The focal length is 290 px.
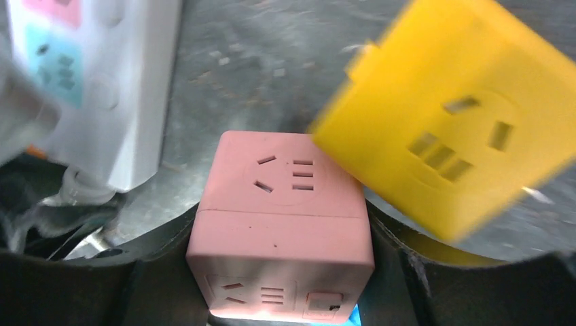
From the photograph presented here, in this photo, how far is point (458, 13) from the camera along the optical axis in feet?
0.234

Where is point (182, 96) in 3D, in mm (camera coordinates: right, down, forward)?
(-61, -40, 171)

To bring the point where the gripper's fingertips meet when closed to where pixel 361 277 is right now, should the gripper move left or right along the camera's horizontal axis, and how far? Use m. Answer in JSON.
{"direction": "right", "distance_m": 0.025}

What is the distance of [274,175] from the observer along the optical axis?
108 millimetres

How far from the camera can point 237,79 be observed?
0.157 m

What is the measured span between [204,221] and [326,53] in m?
0.095

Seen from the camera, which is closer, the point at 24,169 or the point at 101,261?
the point at 101,261

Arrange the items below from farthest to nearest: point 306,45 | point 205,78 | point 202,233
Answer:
point 205,78
point 306,45
point 202,233

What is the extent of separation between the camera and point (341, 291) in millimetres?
99

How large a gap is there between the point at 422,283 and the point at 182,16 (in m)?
0.159

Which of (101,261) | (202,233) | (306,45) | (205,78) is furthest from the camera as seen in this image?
(205,78)

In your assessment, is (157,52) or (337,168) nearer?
(337,168)

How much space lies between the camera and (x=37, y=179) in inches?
6.81

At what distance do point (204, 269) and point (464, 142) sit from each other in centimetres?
8.7

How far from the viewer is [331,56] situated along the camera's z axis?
0.138 metres

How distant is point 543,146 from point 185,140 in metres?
0.168

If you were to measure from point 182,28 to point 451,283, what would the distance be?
162mm

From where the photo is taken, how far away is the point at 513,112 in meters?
0.076

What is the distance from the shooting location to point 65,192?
0.189m

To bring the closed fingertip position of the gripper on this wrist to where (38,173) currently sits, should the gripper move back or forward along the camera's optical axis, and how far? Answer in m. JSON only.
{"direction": "forward", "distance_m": 0.023}

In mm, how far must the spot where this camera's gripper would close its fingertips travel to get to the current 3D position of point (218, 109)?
63

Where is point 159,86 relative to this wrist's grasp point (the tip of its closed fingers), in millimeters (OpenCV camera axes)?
(-66, -58, 7)

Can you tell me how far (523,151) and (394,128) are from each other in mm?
34

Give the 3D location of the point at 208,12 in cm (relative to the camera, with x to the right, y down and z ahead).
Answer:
(-3.9, -7.6, 14.7)

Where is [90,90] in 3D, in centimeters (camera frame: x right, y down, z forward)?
(-10.1, -3.8, 15.0)

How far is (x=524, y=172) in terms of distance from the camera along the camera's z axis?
8.0 cm

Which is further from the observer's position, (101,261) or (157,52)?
(157,52)
